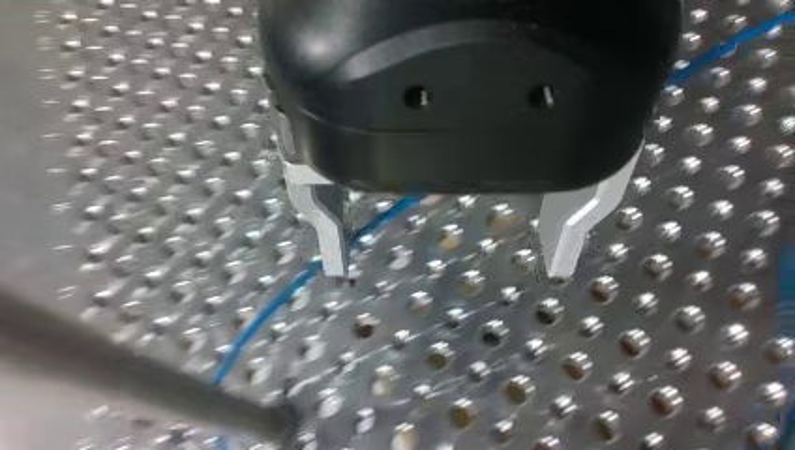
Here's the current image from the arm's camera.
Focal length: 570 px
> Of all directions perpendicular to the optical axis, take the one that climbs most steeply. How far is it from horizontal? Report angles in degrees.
Approx. 27°
